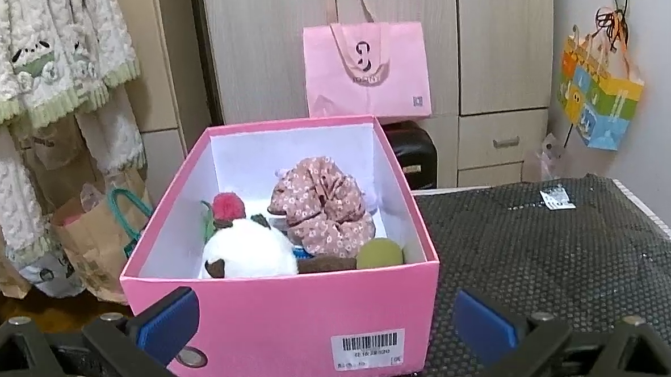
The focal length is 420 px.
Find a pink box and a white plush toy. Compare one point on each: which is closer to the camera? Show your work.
Pink box: at (284, 330), depth ~ 26.3 cm
White plush toy: at (249, 248), depth ~ 35.1 cm
Comparison: 26.3 < 35.1
Closer: pink box
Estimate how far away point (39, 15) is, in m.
0.752
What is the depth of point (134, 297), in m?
0.251
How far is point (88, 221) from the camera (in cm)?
101.1
